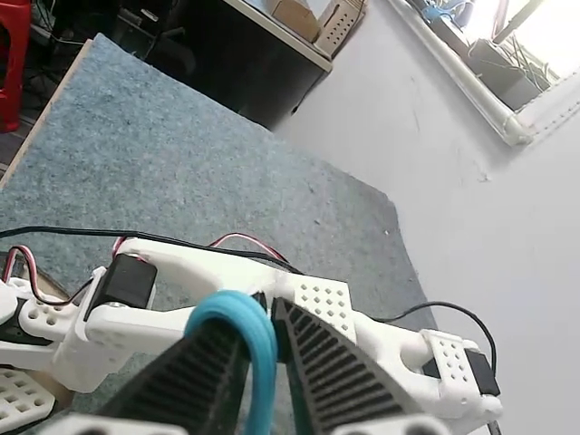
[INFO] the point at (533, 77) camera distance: 234 millimeters.
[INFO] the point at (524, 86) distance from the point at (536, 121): 24 millimeters.
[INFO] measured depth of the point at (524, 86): 232 millimeters.
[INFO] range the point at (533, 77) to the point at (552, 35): 43 millimeters.
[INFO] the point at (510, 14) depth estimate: 258 millimeters.
